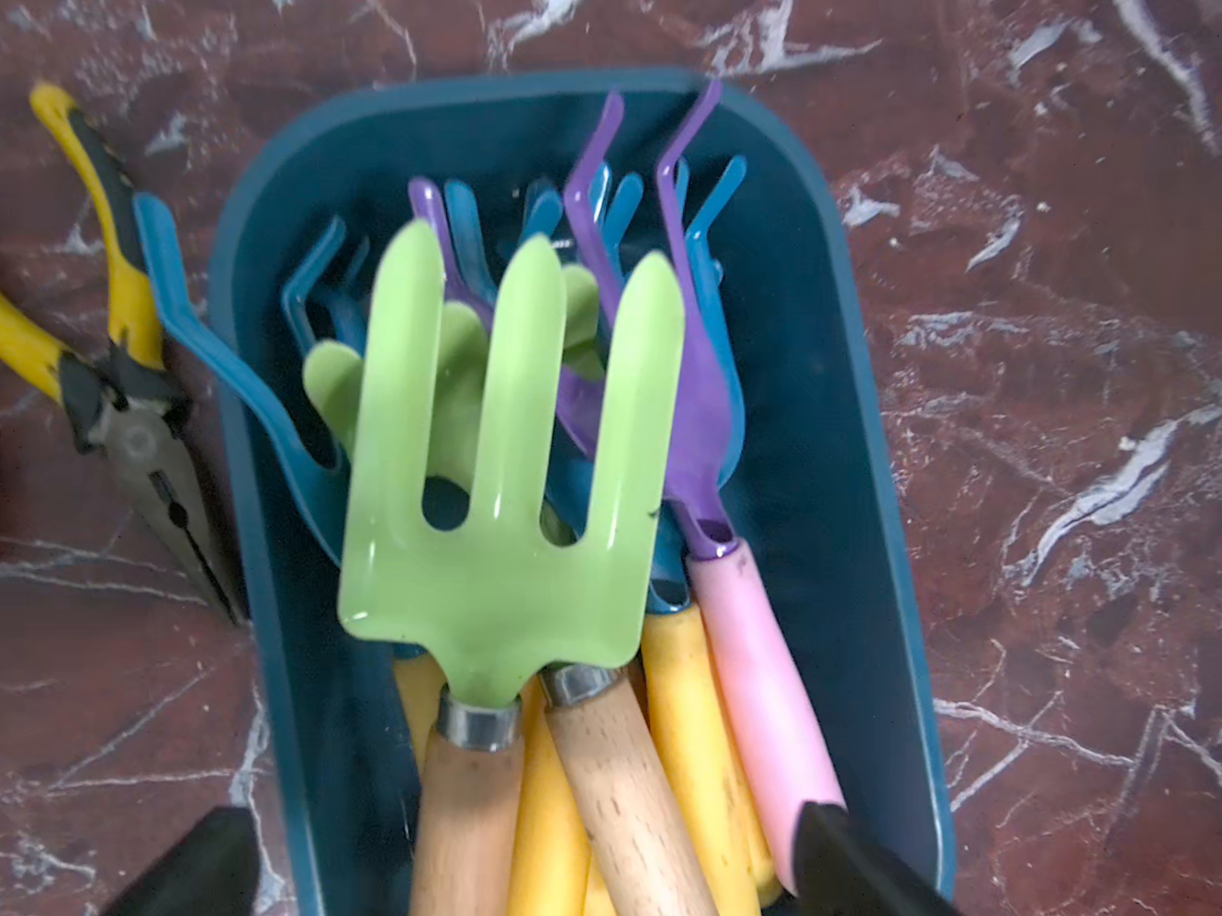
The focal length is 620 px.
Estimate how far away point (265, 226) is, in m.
0.148
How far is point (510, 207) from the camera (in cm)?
19.2
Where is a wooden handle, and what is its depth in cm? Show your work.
Location: (644, 854)
Endpoints: (607, 885), (694, 852)
Apparent size = sqrt((694 - 607)**2 + (885 - 852)**2) = 93 px
True size ~ 2.2 cm
Depth = focal length * true size / apparent size = 620 * 2.2 / 93 = 14.7 cm
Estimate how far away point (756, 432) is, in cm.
21.0
